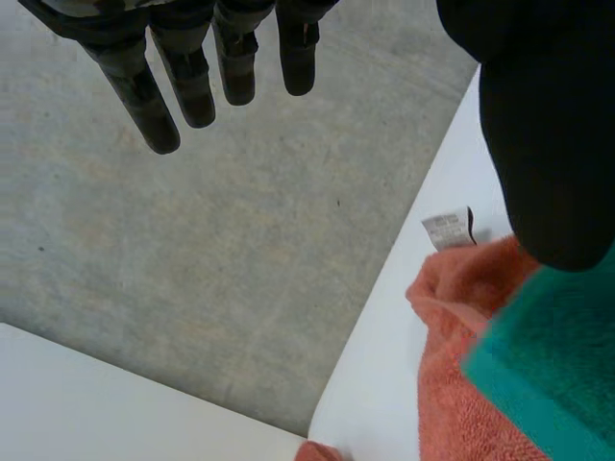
As for the crumpled orange towel at (461, 385) and point (281, 389), the farther away is point (281, 389).
The distance from the camera to point (394, 306) is 45.1 centimeters.
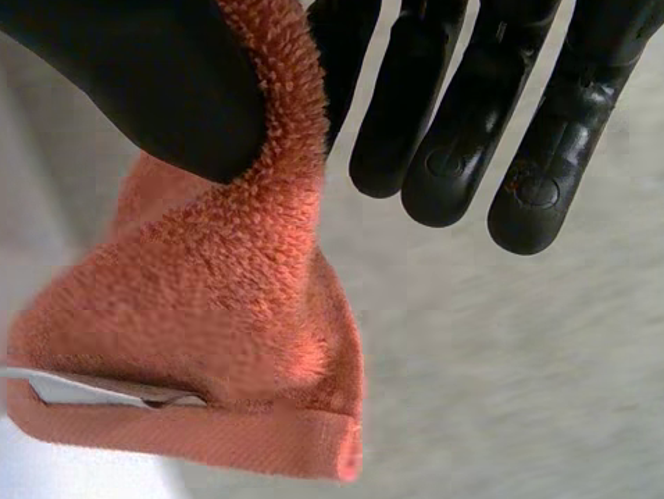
As for point (654, 213) and point (3, 285), the farther away is point (654, 213).
The distance from the camera to point (627, 281) is 55.5 centimeters.
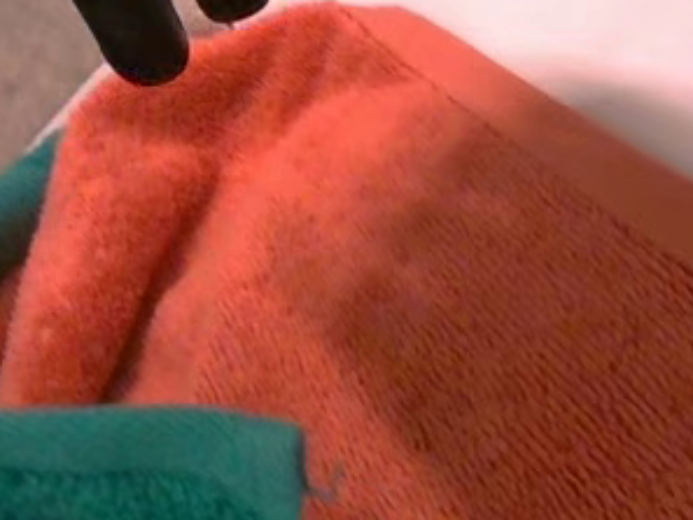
As for point (463, 171) and point (432, 427), the farther away is point (463, 171).
The distance from the camera to point (127, 117) is 29.5 centimeters.
